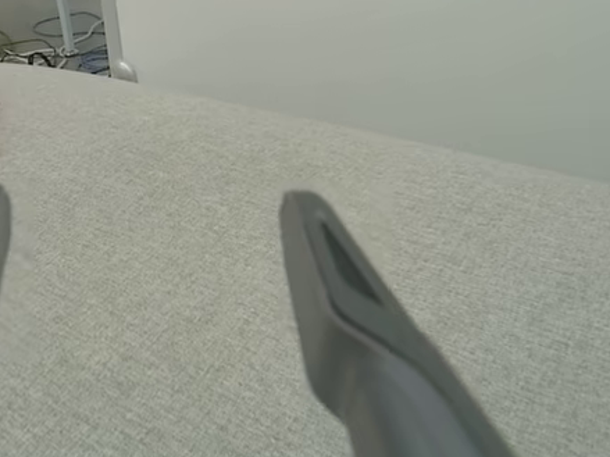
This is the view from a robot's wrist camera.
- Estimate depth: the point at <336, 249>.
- about 9.7 centimeters
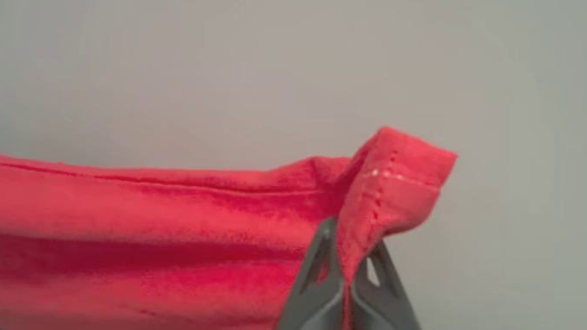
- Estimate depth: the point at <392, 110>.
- about 26.5 centimeters
